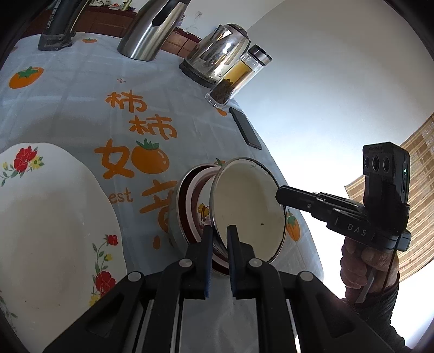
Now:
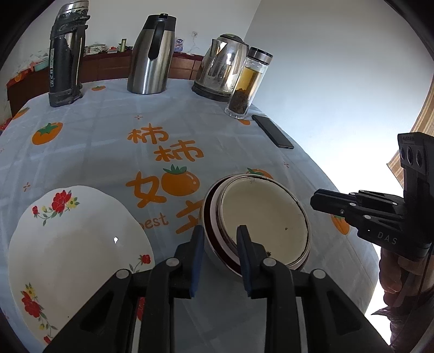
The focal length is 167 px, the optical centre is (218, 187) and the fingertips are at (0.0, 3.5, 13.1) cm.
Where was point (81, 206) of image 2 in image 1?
[46, 168]
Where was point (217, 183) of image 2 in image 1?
[194, 169]
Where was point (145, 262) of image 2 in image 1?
[112, 244]
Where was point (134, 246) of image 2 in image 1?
[100, 224]
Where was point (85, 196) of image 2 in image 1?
[52, 157]
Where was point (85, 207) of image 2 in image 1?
[50, 170]
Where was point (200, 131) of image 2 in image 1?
[178, 110]
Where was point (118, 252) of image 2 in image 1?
[80, 228]
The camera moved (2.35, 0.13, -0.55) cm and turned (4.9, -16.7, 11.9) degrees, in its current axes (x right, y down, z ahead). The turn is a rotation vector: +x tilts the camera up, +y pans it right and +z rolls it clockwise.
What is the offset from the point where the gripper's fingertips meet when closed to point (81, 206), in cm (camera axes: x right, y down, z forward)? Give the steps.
Same point in image 1: (46, 168)
Lens distortion: too large to triangulate
Depth ~ 12.9 cm
Right of the camera ~ -14.2 cm
Down from the camera ~ 2.0 cm
Offset = (right, down, depth) - fingertips = (-14.2, 2.0, 12.9) - (0.0, 3.5, 13.1) = (-14.2, -1.5, -0.2) cm
Between the fingers? no
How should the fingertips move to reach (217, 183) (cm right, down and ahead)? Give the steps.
Same point in image 1: (194, 169)
Lens distortion: small
With the camera's turn undone = (194, 169) rotated by (-4.9, 16.7, -11.9) degrees = (241, 184)
Disparity in x = 241 - 217 = 24 px
Pixels from centre = 241 - 218 = 23 px
Depth = (focal length * move right - pixels from centre * move ahead) / disparity = (167 * 2.35 - 23 * (-0.55)) / 24 = (392.45 - (-12.65)) / 24 = 405.1 / 24 = 16.9 cm
Right of the camera = (x - centre x) * depth / focal length = (217 - 218) * 16.9 / 167 = -0.1 cm
Down from the camera = (y - centre y) * depth / focal length = (183 - 187) * 16.9 / 167 = -0.4 cm
Offset = (right, down, depth) - fingertips = (-0.1, -0.4, 16.9) - (0.0, 3.5, 13.1) = (-0.1, -3.9, 3.8) cm
Between the fingers? no
